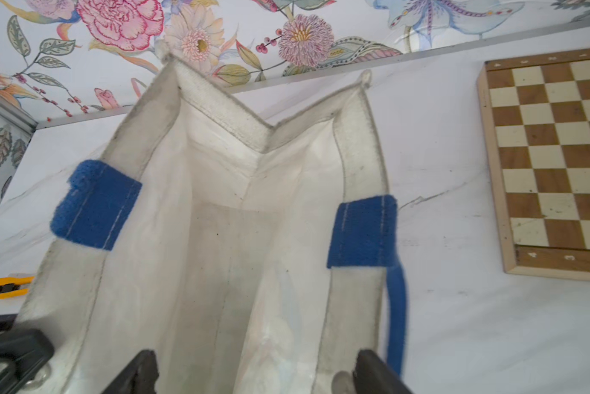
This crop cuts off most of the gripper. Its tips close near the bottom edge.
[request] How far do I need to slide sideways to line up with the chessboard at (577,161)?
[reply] The horizontal offset in the image from the tool tip to the chessboard at (577,161) is 31.7 centimeters to the right.
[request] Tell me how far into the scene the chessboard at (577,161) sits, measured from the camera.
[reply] The z-distance from the camera to the chessboard at (577,161) is 28.2 centimeters.
